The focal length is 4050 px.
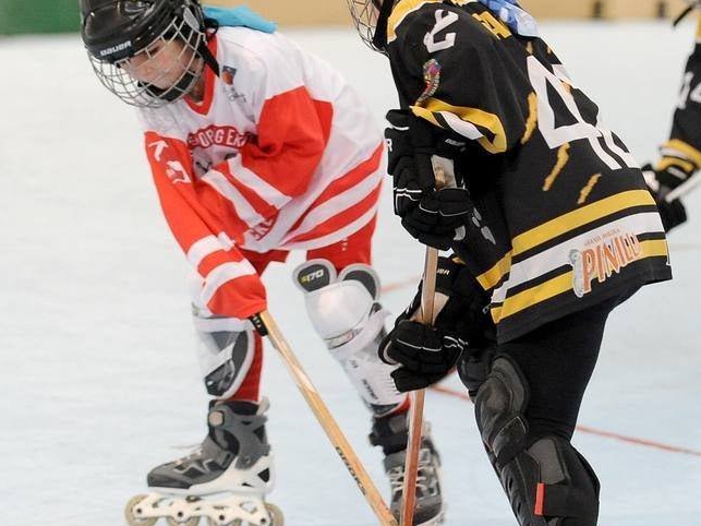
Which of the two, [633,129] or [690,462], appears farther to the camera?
[633,129]

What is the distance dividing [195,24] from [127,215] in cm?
682

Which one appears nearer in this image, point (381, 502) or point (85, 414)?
point (381, 502)

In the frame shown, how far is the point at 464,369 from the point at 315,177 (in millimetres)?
1056

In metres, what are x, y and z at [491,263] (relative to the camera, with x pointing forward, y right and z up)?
(6.43, 0.22, 0.00)

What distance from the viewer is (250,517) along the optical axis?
7769 mm

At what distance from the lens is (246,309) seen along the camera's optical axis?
7171 millimetres

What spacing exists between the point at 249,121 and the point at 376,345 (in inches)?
19.1

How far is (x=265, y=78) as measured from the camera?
24.6ft

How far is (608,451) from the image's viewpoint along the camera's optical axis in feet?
29.7

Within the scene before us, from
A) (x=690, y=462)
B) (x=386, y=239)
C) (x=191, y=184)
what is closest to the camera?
(x=191, y=184)

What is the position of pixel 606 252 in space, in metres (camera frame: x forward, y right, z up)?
(6.16, 0.39, 0.02)

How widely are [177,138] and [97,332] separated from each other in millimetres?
3352

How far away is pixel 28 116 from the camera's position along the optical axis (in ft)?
60.0

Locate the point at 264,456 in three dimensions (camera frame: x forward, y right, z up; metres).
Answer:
(8.02, -0.17, -0.38)

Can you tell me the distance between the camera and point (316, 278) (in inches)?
303

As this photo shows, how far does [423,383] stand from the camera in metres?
6.66

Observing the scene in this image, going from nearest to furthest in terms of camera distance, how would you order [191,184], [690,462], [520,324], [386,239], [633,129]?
[520,324], [191,184], [690,462], [386,239], [633,129]

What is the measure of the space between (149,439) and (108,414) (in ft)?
1.22

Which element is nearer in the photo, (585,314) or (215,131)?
(585,314)

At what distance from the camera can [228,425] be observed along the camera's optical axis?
801 cm

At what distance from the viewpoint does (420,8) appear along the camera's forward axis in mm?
6137

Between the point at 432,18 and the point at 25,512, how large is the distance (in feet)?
7.12
